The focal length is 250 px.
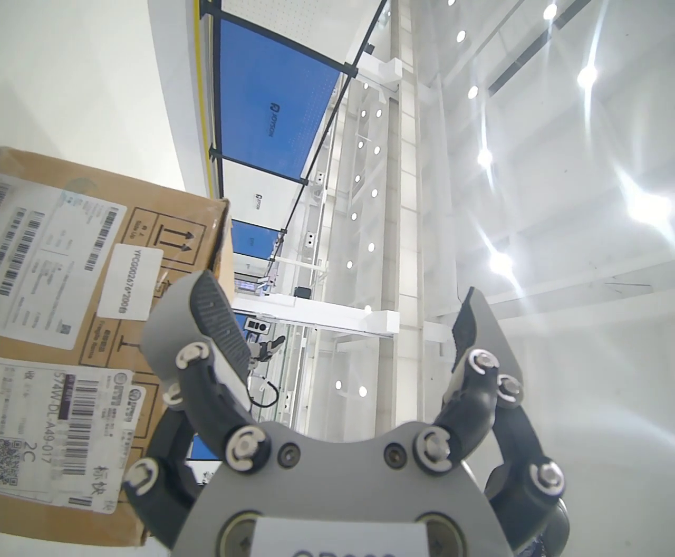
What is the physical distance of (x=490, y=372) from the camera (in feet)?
0.260

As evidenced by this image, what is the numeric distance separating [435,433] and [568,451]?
4722 mm

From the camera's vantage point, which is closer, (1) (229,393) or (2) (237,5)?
(1) (229,393)

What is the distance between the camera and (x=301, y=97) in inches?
84.70

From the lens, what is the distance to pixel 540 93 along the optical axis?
3.969 metres

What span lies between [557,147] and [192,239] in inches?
210.43

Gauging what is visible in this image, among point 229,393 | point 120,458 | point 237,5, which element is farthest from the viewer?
point 237,5

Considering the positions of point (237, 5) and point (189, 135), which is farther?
point (189, 135)

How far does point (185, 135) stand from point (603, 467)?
5.653 meters

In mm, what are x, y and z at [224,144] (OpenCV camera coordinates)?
(-1314, -1470, 2704)

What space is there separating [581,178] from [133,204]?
5037mm

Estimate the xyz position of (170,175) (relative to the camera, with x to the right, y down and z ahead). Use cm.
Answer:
(-32.2, -19.1, 45.2)

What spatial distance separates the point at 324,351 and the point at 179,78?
235.05 inches

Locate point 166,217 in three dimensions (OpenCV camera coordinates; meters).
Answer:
(-0.112, -0.039, 0.155)

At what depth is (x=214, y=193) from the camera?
3.359m

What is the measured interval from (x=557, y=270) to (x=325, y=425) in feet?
18.690

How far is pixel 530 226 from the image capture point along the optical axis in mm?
4018

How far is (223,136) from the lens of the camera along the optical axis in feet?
8.524

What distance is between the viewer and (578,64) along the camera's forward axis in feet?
11.181

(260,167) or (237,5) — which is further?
(260,167)

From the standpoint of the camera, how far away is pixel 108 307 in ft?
0.427

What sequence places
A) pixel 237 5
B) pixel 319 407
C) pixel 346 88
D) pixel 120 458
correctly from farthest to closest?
pixel 319 407 → pixel 346 88 → pixel 237 5 → pixel 120 458

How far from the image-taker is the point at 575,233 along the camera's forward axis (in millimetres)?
3447
